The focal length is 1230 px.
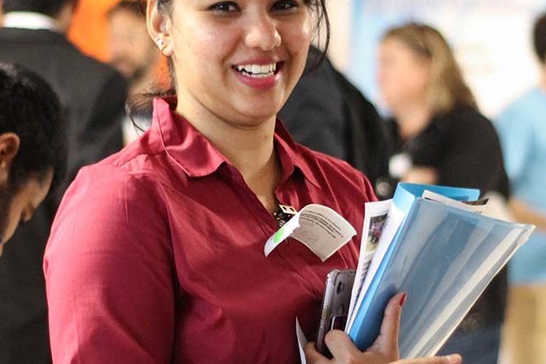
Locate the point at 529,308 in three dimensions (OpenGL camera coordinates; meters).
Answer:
(1.04, -0.51, -4.99)

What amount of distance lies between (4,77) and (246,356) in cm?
79

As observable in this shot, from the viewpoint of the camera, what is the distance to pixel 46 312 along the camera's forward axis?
294 cm

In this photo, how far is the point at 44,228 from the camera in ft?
9.65

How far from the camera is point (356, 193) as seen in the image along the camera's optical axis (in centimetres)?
189

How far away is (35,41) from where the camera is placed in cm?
316

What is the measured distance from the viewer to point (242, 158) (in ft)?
5.78

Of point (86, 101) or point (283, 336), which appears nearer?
point (283, 336)

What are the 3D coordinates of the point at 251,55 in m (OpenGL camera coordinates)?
(-0.03, 0.18, -1.71)

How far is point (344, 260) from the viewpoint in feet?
5.65

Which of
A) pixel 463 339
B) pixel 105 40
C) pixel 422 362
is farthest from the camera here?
pixel 105 40

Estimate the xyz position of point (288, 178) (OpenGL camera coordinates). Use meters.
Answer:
(0.02, 0.01, -1.80)

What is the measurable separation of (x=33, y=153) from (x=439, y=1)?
5.95m

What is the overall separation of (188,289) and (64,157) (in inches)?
30.1

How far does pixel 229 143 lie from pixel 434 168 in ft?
8.45

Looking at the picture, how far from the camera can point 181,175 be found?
1631mm

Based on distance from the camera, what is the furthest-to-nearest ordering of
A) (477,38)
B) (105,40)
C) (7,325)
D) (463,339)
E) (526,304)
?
(477,38) > (105,40) > (526,304) > (463,339) > (7,325)

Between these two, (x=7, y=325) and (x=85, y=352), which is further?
(x=7, y=325)

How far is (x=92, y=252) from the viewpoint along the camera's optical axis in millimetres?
1503

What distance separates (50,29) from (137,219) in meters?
1.76

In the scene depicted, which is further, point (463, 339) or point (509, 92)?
point (509, 92)

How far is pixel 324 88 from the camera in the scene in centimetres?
327

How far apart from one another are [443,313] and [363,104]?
2061 mm
